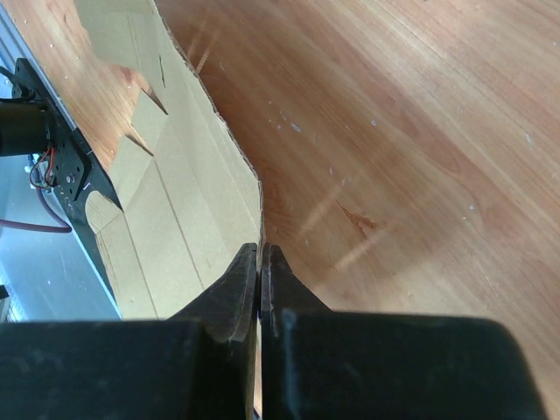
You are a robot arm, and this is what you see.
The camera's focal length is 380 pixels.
Operator: How long would a straight line from the spot at pixel column 458, row 370 to the spot at pixel column 489, row 266 be? [centimetres] No need to be exact. Use a full sentence.
Robot: Taking depth into account, the spot at pixel column 458, row 370 and the spot at pixel column 489, row 266 are 19 centimeters apart.
Operator: whether the spot at pixel column 212, row 318 is farther from the viewer than the spot at pixel column 458, row 370
Answer yes or no.
Robot: Yes.
Operator: How far is the spot at pixel column 452, row 45 from where the picture was taken? [centimetres] No need to be exact. Use a full sentence.
Robot: Looking through the camera, the spot at pixel column 452, row 45 is about 19 centimeters away.
Operator: depth of the spot at pixel column 181, row 28
[centimetres] No need to be exact. Use a full sentence.
Robot: Measured from the camera, the spot at pixel column 181, row 28 is 29 centimeters away.
Operator: Find the difference in distance from the camera, the spot at pixel column 206, row 240 versus the spot at pixel column 489, row 266. [centimetres] No need to be exact. Use a full sentence.
Robot: Compared with the spot at pixel column 489, row 266, the spot at pixel column 206, row 240 is farther from the lens by 12 centimeters.
Operator: What depth would a depth sensor at the camera report for the spot at pixel column 41, row 282? [centimetres] No need to be exact. Use a full sentence.
Robot: The distance from the camera to the spot at pixel column 41, row 282 comes out to 60 centimeters.
Operator: Find the real distance, not the image one, between the spot at pixel column 41, row 282 and the spot at pixel column 181, row 28. [centimetres] No need to be exact. Use a full sentence.
Robot: The direct distance between the spot at pixel column 41, row 282 and the spot at pixel column 181, row 28 works out to 51 centimeters.
